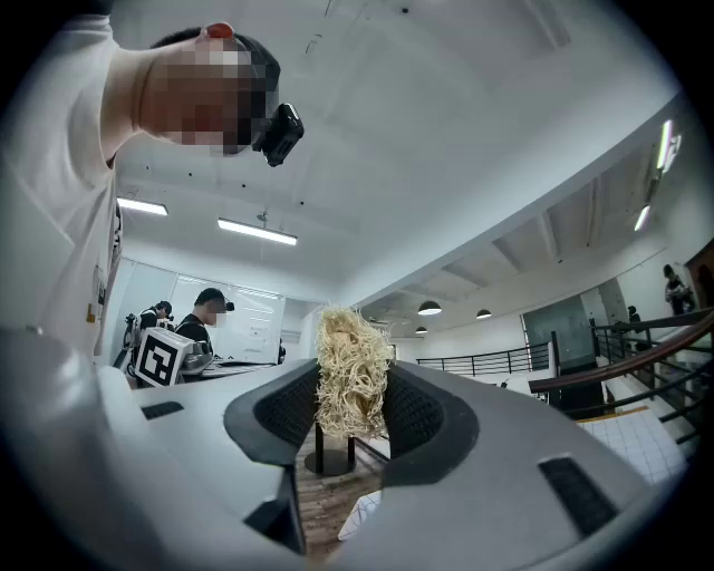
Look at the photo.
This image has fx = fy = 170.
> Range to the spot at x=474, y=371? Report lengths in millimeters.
It's 4750 mm away.
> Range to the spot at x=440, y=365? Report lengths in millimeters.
It's 5910 mm away.
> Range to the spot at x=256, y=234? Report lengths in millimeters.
It's 2143 mm away.
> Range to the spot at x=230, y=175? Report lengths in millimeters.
It's 1992 mm away.
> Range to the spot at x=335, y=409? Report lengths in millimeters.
It's 76 mm away.
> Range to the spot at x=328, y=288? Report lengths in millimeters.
It's 3578 mm away.
